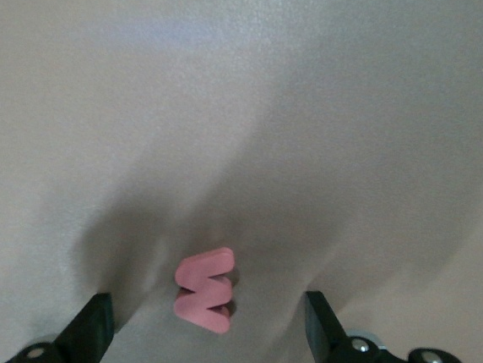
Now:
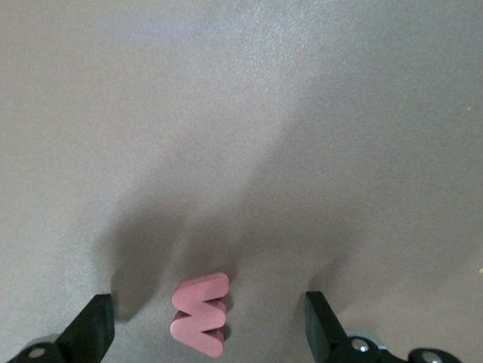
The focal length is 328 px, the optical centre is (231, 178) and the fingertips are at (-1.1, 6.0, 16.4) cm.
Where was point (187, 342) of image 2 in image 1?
[191, 319]
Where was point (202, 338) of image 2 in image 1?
[207, 315]
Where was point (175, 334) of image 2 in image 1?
[178, 312]
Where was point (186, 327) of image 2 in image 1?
[190, 304]
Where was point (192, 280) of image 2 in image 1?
[194, 256]
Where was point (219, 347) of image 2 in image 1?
[225, 323]
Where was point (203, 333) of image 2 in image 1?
[207, 310]
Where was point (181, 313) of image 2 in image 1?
[185, 290]
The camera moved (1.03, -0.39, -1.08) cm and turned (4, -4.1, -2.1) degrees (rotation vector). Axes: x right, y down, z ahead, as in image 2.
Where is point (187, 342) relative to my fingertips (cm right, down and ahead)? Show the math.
In image 1: (191, 319)
Lens distortion: small
Corrected for the turn = (191, 319) rotated by (-4, 4.1, 2.1) degrees = (208, 345)
Shift in x = 208 - 187 = 21 px
Pixels from centre = 208 - 231 = -23 px
Depth = (focal length · move right - pixels from centre · move ahead) / shift = (328 · 1.03 - (-23) · (-1.08)) / 21 = (337.84 - 24.84) / 21 = 313 / 21 = 14.9 cm
Right of the camera = (x - centre x) · depth / focal length = (187 - 231) · 14.9 / 328 = -2.0 cm
Down from the camera = (y - centre y) · depth / focal length = (342 - 178) · 14.9 / 328 = 7.4 cm
From the fingertips = (right, down, depth) - fingertips = (-2.0, 7.4, 14.9) - (-1.1, 6.0, 16.4) = (-0.9, 1.4, -1.5) cm
Between the fingers? maybe
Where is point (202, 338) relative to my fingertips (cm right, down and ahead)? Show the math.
In image 1: (207, 315)
Lens distortion: small
Corrected for the turn = (207, 315) rotated by (-4, 4.1, 2.1) degrees = (225, 342)
Shift in x = 225 - 202 = 23 px
Pixels from centre = 225 - 231 = -6 px
Depth = (focal length · move right - pixels from centre · move ahead) / shift = (328 · 1.03 - (-6) · (-1.08)) / 23 = (337.84 - 6.48) / 23 = 331.36 / 23 = 14.4 cm
Right of the camera = (x - centre x) · depth / focal length = (202 - 231) · 14.4 / 328 = -1.3 cm
Down from the camera = (y - centre y) · depth / focal length = (338 - 178) · 14.4 / 328 = 7.0 cm
From the fingertips = (right, down, depth) - fingertips = (-1.3, 7.0, 14.4) - (-1.1, 6.0, 16.4) = (-0.2, 1.0, -2.0) cm
Between the fingers? yes
